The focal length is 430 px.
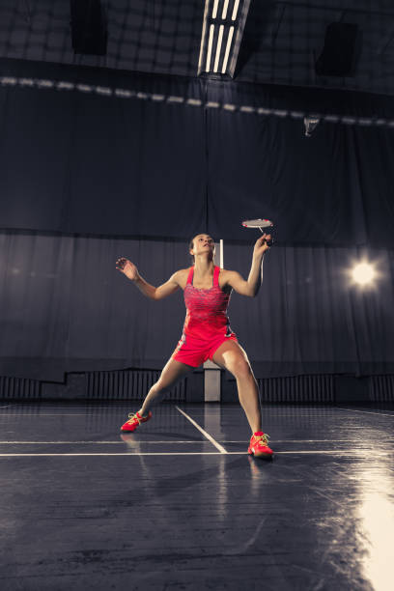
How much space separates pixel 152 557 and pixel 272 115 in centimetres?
707

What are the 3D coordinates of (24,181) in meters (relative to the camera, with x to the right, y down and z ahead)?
(-2.47, -1.64, 6.10)

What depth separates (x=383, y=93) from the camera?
7125mm

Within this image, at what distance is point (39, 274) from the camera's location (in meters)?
6.36

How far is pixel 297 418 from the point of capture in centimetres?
349

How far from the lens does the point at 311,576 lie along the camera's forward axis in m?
0.70

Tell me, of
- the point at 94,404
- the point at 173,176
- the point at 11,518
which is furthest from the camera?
the point at 173,176

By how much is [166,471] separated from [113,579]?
29.9 inches

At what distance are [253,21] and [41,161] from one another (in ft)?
11.6

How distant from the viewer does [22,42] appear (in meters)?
6.11

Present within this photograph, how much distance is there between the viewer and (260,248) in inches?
74.5

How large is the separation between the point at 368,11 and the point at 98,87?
3.93m

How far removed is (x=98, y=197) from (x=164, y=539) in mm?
5812

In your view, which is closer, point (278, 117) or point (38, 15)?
point (38, 15)

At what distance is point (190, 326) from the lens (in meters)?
2.15

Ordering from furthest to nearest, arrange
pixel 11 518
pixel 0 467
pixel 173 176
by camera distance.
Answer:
pixel 173 176, pixel 0 467, pixel 11 518

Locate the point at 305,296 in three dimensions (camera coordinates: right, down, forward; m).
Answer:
(1.74, 0.02, 6.81)

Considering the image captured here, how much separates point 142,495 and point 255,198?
573 cm

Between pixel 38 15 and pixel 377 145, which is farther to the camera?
pixel 377 145

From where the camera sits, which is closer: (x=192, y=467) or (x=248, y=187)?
(x=192, y=467)

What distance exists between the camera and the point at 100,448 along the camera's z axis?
189 centimetres

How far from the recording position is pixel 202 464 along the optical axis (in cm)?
155

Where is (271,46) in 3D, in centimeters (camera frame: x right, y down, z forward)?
(108, -358, 615)
